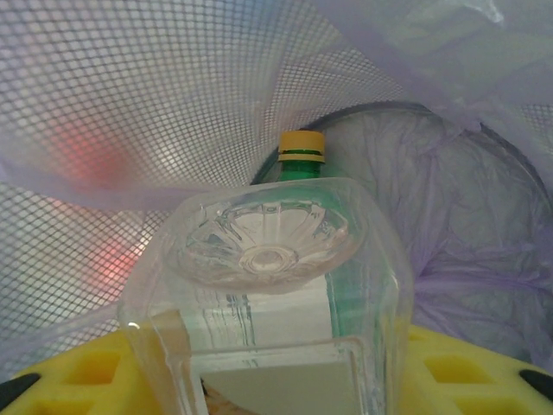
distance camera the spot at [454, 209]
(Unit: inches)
8.8

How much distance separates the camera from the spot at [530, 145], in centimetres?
20.5

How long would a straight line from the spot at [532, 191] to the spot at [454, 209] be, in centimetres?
4.4

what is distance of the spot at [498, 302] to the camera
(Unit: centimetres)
21.4

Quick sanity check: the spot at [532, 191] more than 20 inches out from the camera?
Nope.

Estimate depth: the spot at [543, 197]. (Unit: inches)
8.0

